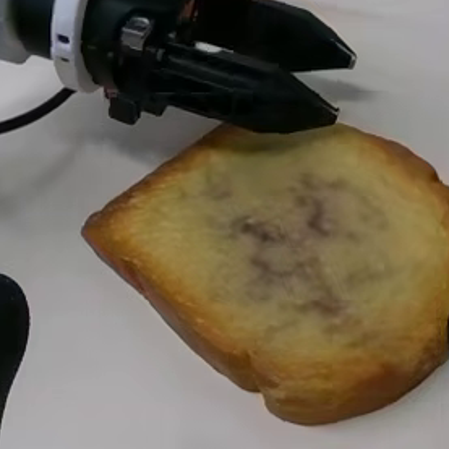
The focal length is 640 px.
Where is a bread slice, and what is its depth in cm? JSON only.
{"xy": [308, 258], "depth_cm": 23.3}
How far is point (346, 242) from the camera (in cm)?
23.3
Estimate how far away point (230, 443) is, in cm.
21.8
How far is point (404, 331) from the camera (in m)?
0.205
